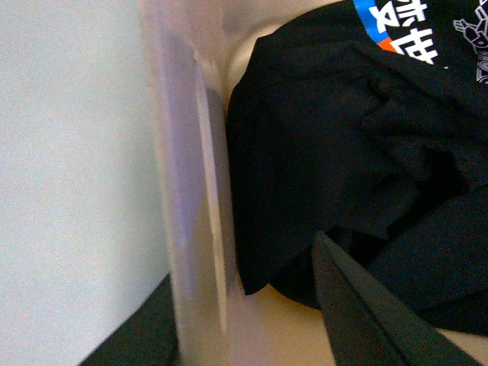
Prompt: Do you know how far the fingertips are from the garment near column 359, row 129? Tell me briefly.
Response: My estimate: 0.153 m.

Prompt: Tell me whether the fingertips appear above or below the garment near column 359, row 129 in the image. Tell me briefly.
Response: The fingertips appear below the garment near column 359, row 129 in the image.

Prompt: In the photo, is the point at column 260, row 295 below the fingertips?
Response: Yes.

